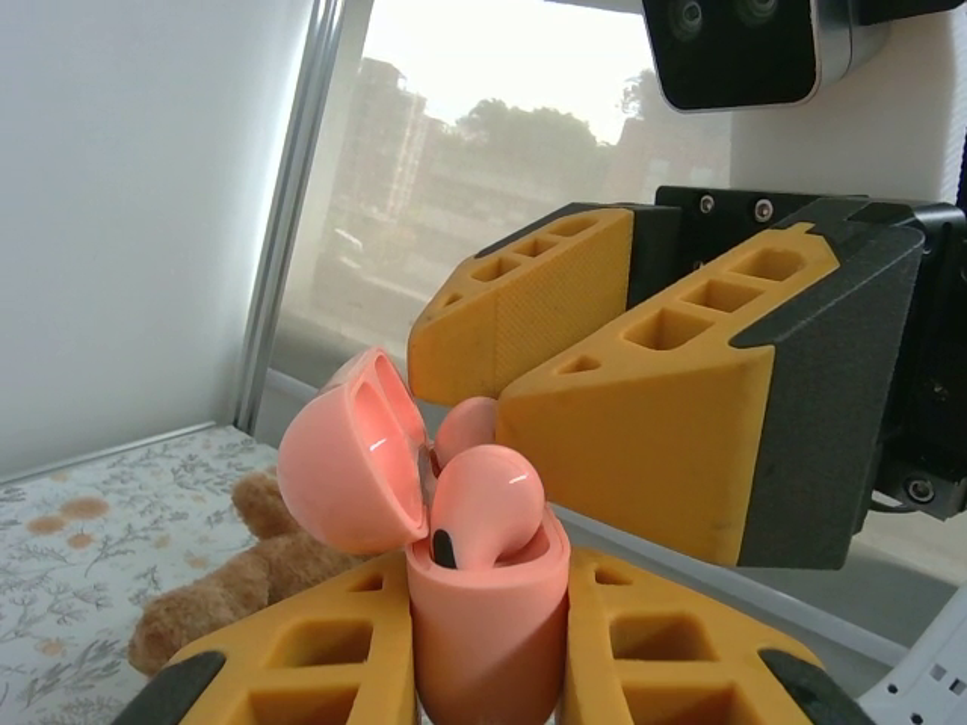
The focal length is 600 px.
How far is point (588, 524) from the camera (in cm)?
78.3
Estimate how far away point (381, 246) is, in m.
0.852
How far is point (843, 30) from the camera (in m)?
0.111
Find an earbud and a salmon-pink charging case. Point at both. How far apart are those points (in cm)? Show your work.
Earbud: pixel (488, 502), depth ≈ 7.4 cm
Salmon-pink charging case: pixel (351, 446), depth ≈ 7.2 cm
Gap across the image ≈ 1.8 cm
Depth gap = 7.4 - 7.2 = 0.2 cm
Total distance = √(gap across the image² + depth gap²) = √(1.8² + 0.2²) = 1.8 cm
